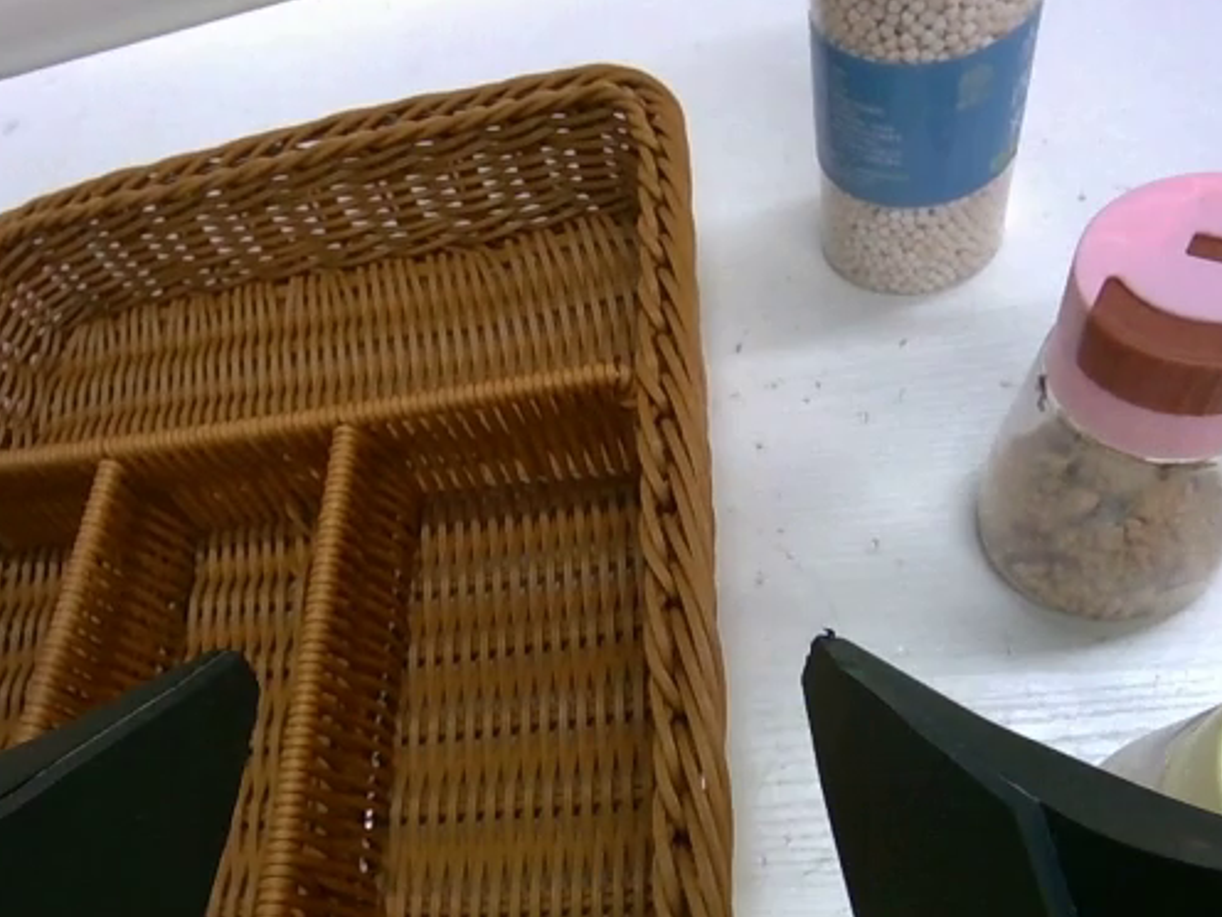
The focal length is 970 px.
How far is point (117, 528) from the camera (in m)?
0.30
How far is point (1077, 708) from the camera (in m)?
0.25
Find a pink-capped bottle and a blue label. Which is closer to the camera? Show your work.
Pink-capped bottle: at (1127, 476), depth ~ 20.5 cm
Blue label: at (912, 136), depth ~ 26.3 cm
Compare the depths: 20.5 < 26.3
Closer to the camera: pink-capped bottle
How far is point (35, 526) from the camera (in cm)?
34.5
